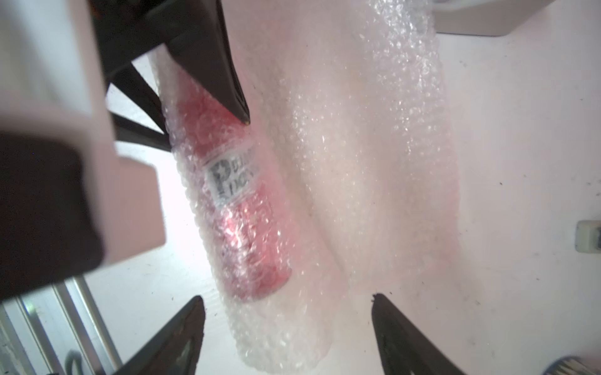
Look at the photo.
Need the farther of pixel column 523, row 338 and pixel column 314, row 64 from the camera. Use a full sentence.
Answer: Of the two, pixel column 523, row 338 and pixel column 314, row 64, the farther is pixel column 523, row 338.
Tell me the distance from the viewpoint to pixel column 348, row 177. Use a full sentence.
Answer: The distance between the lens and pixel column 348, row 177 is 8.2 inches.
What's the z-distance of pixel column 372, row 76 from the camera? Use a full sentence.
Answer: Pixel column 372, row 76 lies at roughly 8.2 inches from the camera.
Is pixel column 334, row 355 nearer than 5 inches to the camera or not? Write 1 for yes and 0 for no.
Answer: 0
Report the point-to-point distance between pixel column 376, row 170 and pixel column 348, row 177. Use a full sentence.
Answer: The real-world distance between pixel column 376, row 170 and pixel column 348, row 177 is approximately 1.2 inches.
